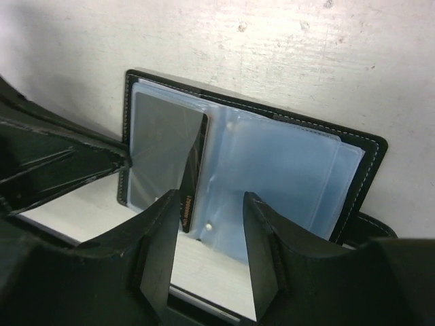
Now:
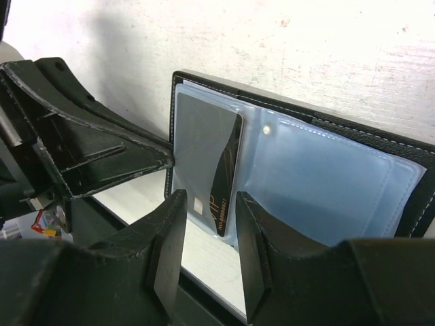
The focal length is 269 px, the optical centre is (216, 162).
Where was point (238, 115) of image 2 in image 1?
[204, 115]
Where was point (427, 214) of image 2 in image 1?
[364, 184]
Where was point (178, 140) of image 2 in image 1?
[136, 140]
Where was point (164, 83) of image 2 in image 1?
[113, 81]
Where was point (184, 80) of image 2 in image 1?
[140, 79]
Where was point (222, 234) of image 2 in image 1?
[187, 230]
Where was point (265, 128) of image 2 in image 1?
[230, 125]
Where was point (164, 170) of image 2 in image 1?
[117, 173]
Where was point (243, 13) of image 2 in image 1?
[200, 15]
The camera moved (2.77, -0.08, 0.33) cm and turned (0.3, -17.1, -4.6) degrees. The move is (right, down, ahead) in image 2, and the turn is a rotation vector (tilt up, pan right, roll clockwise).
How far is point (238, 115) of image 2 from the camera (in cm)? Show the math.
Match in image 1: (204, 115)
Lens distortion: small
Corrected for the turn = (204, 115) rotated by (-0.3, 17.1, 4.6) degrees = (290, 117)
Shift in x = 290 - 238 = 52 px
Pixels from centre = 290 - 216 = 74 px
Depth = (focal length × move right - pixels from centre × move ahead) / shift = (269 × 2.77 - 74 × 0.33) / 52 = (745.13 - 24.42) / 52 = 720.71 / 52 = 13.9 cm
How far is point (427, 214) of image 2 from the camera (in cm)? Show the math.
Match in image 1: (364, 184)
Lens distortion: small
Corrected for the turn = (364, 184) rotated by (-0.3, 17.1, 4.6) degrees = (491, 210)
Shift in x = 491 - 427 = 64 px
Pixels from centre = 491 - 216 = 275 px
Depth = (focal length × move right - pixels from centre × move ahead) / shift = (269 × 2.77 - 275 × 0.33) / 64 = (745.13 - 90.75) / 64 = 654.38 / 64 = 10.2 cm
